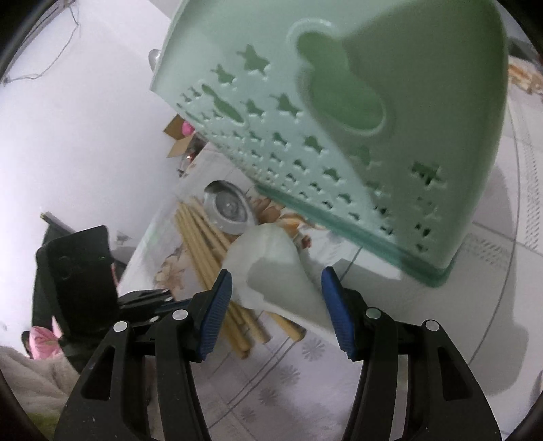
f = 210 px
<question>Judge whether pixel (172,135) lies more than 62 cm away from the camera.
A: No B: Yes</question>
<answer>B</answer>
<question>Tell me the distance between the camera and pixel (428,266).
A: 16.3 cm B: 1.7 cm C: 7.6 cm D: 3.6 cm</question>
<answer>C</answer>
<question>Can you tell how far pixel (294,364) is from the camera?
A: 9.9 cm B: 6.4 cm</question>
<answer>A</answer>
<question>Where along the depth axis is pixel (237,391), counting from the camera?
A: 10.5 cm B: 5.6 cm</question>
<answer>A</answer>
<question>Guess how far pixel (411,283) is from the lens.
A: 8.7 cm B: 13.1 cm</question>
<answer>A</answer>
